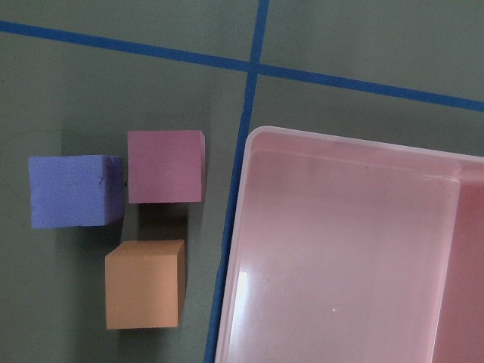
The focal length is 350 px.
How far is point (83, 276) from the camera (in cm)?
34.7
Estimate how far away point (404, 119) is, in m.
0.360
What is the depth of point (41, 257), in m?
0.344
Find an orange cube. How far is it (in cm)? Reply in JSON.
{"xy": [145, 270], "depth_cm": 28.7}
